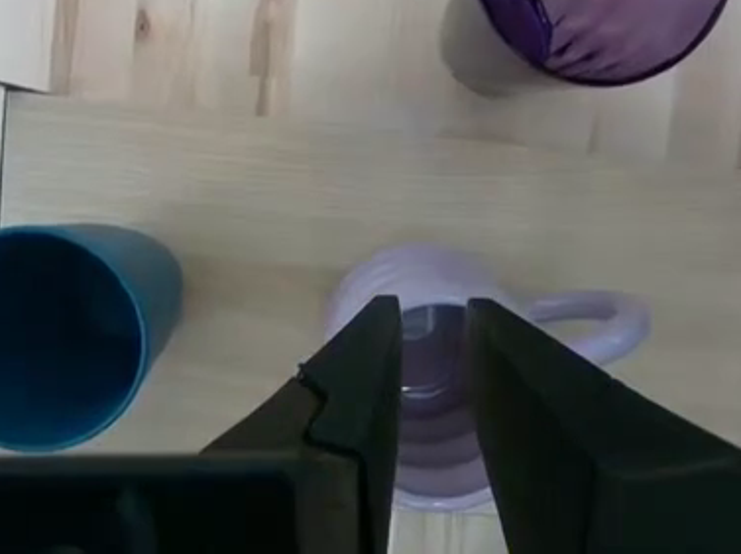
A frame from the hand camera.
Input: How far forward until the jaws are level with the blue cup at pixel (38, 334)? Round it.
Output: Close to 15 centimeters.
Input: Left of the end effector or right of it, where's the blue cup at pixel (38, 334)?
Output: Left, as far as I can tell.
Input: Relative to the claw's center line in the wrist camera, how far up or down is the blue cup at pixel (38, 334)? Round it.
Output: Move 9 centimeters down.
